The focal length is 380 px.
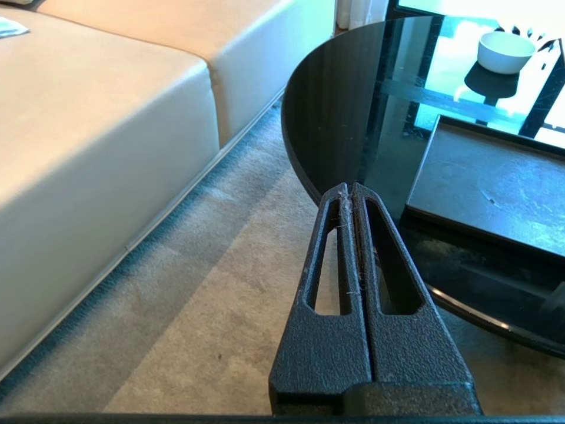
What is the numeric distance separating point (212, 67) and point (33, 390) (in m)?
0.77

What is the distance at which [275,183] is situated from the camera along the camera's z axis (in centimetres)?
118.8

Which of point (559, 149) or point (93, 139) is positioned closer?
point (559, 149)

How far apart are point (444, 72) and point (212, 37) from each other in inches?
21.98

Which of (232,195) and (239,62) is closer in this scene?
(239,62)

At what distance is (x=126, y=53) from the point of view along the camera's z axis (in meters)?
0.89

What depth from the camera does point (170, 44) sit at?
0.94 metres

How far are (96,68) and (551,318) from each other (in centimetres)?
90.2

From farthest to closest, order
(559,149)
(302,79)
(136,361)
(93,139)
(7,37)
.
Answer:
(7,37), (136,361), (302,79), (93,139), (559,149)

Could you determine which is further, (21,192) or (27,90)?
(27,90)

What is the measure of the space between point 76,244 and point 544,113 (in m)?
0.89

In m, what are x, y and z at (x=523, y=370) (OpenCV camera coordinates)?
(0.526, 0.346, 0.783)

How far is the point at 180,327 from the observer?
2.870 ft

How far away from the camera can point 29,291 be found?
0.66 metres

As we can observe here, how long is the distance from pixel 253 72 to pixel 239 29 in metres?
0.12

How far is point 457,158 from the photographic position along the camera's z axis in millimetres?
576

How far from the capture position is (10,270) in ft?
2.00

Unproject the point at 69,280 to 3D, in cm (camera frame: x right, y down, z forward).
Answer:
(-38.4, 12.5, 73.0)

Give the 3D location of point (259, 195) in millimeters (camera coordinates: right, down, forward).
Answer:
(-66, -48, 1156)

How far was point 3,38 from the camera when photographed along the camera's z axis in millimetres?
912

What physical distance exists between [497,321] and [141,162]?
686 mm

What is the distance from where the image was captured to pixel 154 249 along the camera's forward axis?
1030mm

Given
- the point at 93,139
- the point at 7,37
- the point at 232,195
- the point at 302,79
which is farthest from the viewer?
the point at 232,195
